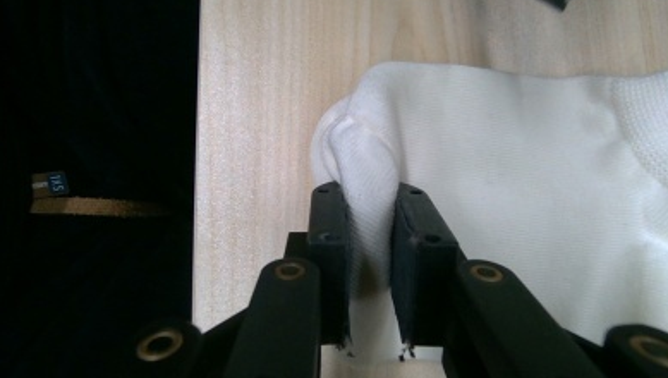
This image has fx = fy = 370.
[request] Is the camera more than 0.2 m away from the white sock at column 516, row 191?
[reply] nope
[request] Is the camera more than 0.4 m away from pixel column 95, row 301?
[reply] nope
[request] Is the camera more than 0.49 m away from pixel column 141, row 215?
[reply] nope
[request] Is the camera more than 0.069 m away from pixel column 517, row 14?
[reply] yep
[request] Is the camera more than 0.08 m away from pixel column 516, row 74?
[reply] yep
